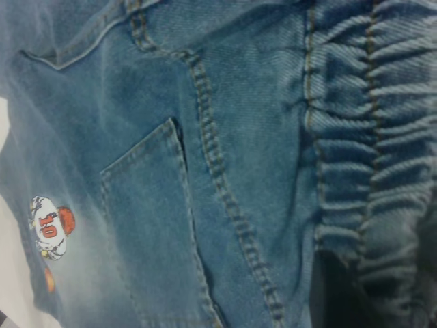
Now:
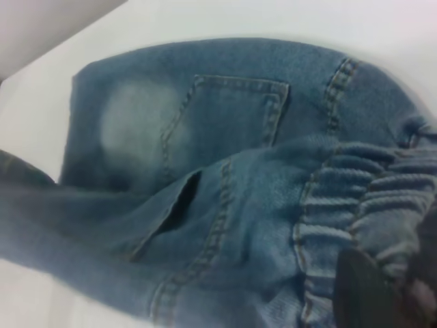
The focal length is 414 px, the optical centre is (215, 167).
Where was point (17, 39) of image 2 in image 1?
out of view
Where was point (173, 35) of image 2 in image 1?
out of view
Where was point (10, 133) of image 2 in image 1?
out of view
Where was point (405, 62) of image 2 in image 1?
out of view
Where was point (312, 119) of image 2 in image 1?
out of view
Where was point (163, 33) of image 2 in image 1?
out of view
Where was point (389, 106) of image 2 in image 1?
out of view
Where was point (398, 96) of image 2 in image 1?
out of view
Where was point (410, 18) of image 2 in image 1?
out of view
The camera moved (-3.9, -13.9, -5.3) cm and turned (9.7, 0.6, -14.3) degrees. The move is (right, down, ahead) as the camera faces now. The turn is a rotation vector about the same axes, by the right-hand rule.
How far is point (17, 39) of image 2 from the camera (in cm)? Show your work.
Match in image 1: out of view, so can't triangulate
Depth by eye ≈ 74.8 cm
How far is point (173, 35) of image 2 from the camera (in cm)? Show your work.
Match in image 1: out of view, so can't triangulate
Depth by eye ≈ 45.5 cm
